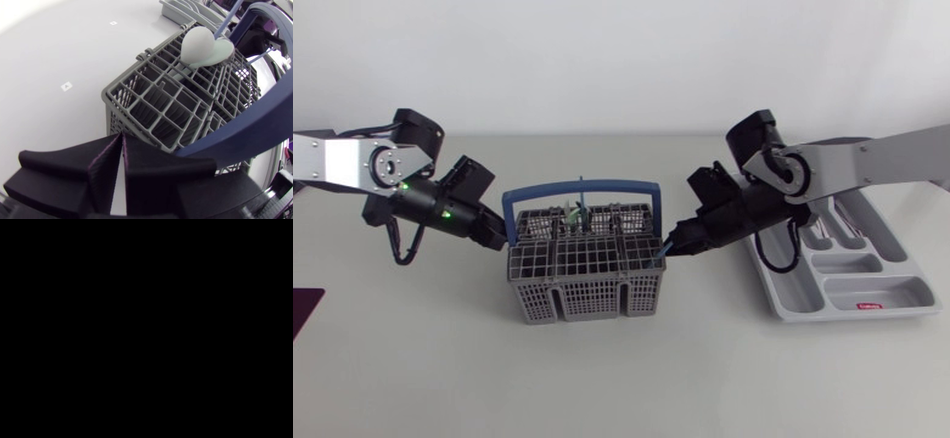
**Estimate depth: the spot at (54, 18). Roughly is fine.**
about 11 inches

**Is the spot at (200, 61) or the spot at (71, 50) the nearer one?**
the spot at (200, 61)

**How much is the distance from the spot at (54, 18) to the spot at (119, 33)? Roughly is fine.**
about 9 inches

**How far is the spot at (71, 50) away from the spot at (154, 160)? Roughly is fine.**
about 11 inches

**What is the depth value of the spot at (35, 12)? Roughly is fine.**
about 11 inches

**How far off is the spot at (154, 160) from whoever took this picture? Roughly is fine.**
about 2 inches

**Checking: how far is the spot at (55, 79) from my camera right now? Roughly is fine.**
about 8 inches

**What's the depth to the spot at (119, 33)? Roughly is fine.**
about 12 inches

